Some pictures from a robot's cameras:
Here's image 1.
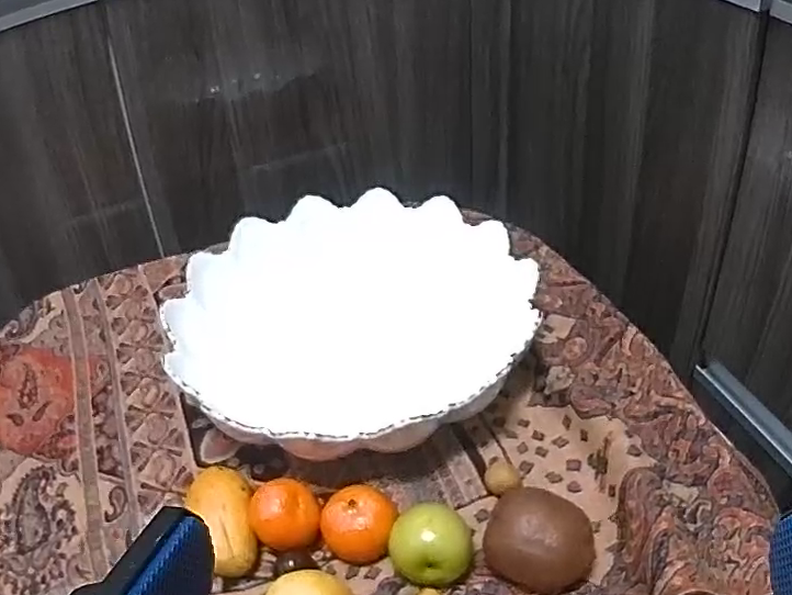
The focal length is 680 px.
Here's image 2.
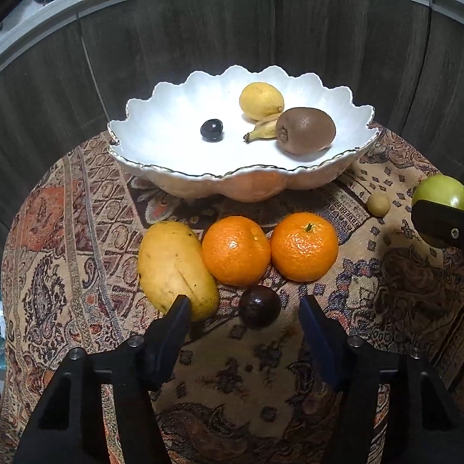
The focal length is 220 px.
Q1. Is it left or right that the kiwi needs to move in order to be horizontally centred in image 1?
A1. Left.

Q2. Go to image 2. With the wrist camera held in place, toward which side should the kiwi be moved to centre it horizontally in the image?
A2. Left.

